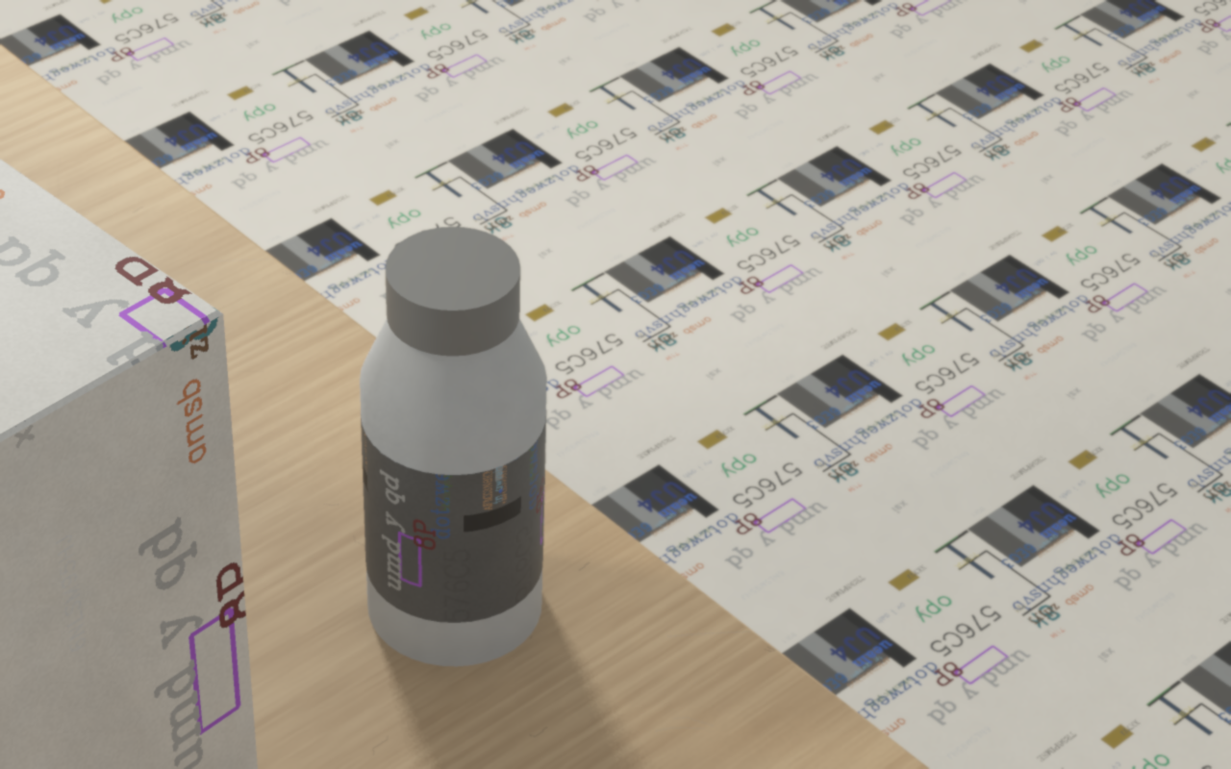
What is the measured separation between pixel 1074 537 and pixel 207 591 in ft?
3.766

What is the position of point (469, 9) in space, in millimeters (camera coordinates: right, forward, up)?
(-105, 1990, 270)

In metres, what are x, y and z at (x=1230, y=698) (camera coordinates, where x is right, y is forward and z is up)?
(0.333, 1.502, -0.170)

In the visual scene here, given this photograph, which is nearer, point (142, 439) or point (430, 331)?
point (142, 439)

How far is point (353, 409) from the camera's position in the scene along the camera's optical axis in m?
0.735

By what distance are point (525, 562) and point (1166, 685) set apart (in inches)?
36.15

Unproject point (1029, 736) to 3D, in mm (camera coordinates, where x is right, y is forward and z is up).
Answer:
(220, 1475, -188)

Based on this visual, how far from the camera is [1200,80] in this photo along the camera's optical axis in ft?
6.406

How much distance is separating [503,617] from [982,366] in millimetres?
1078

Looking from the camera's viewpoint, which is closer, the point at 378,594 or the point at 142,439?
the point at 142,439

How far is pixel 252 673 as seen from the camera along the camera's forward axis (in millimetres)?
662

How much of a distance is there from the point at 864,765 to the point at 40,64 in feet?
4.550

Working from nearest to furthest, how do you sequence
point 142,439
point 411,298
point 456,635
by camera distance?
1. point 142,439
2. point 411,298
3. point 456,635

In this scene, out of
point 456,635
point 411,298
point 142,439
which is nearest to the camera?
point 142,439

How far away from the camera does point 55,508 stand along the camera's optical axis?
0.455 meters

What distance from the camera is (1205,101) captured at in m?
1.933

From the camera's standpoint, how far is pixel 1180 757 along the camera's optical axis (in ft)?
4.815

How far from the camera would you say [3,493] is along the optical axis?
0.444m

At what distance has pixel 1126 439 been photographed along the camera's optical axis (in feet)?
5.444

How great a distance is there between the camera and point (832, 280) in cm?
176.6

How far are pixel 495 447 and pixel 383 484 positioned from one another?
0.031 metres

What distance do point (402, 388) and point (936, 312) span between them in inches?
45.49
